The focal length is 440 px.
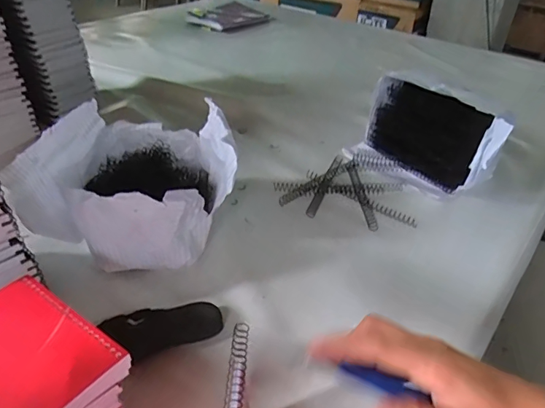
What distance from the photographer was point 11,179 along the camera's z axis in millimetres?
434

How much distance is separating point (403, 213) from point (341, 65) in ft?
2.147

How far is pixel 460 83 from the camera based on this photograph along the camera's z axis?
1.045 m

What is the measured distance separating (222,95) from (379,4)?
1172 mm

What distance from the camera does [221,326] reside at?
0.437m

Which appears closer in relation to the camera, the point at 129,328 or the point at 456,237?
the point at 129,328

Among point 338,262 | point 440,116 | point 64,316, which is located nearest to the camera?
point 64,316

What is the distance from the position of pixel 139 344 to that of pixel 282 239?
209mm

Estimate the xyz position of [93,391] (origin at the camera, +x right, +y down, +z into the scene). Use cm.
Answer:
(-12.1, 12.7, 30.0)

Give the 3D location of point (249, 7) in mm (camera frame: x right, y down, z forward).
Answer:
(-68, -591, 1331)

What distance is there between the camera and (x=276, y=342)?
1.377ft

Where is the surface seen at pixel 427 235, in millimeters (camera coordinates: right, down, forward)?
(195, 40, 557)

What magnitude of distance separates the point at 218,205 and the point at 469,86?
2.608ft

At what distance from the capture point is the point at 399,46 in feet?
3.773

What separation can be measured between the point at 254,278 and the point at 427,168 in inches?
12.51

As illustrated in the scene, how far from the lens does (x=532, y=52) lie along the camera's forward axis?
89.33 inches

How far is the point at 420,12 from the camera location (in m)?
1.665

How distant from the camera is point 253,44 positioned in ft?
4.038

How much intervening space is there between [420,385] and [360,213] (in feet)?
1.096

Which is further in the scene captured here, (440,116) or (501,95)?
(501,95)

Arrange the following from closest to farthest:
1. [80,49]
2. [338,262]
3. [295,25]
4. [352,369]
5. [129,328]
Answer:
[352,369], [129,328], [338,262], [80,49], [295,25]

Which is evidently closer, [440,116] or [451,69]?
[440,116]

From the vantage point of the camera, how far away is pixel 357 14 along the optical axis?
181.7 centimetres
